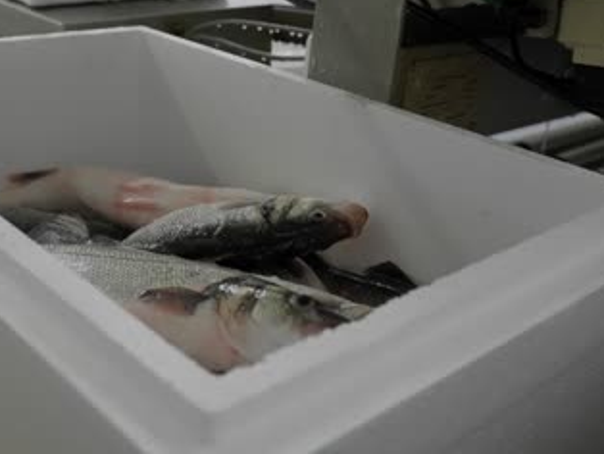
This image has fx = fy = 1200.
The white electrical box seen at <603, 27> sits one thousand one hundred twenty-nine millimetres from the camera.
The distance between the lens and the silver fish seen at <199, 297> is nine hundred forty-six millimetres.
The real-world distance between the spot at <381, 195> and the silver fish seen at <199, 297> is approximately three hundred nine millimetres.
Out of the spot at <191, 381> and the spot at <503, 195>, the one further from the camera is the spot at <503, 195>.
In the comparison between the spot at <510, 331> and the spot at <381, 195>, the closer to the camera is the spot at <510, 331>.
